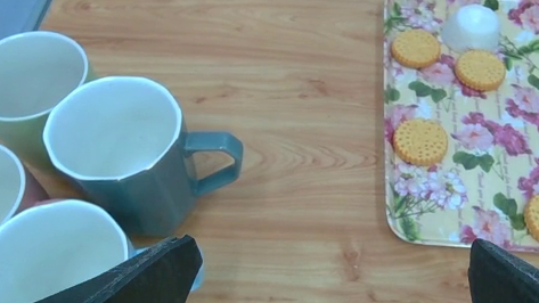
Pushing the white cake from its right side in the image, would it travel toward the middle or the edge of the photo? the middle
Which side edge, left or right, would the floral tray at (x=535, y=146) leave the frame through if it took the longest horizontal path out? left
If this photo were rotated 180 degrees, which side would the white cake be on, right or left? left
